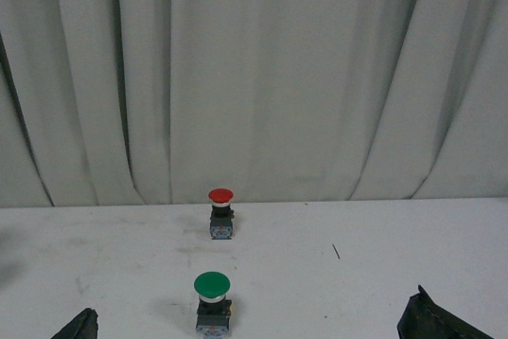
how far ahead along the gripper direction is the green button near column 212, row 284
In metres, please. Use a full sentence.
The along-axis distance from the fingertips to the green button near column 212, row 284 works out to 0.236 metres.
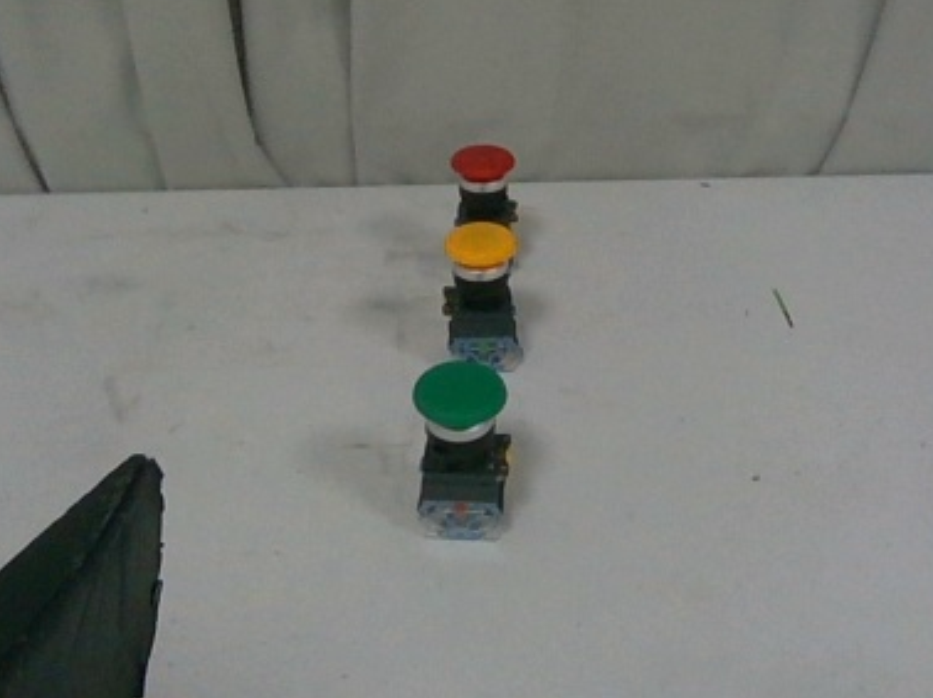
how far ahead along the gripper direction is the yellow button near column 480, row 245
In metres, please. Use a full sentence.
The along-axis distance from the fingertips to the yellow button near column 480, row 245 works out to 0.348 metres.
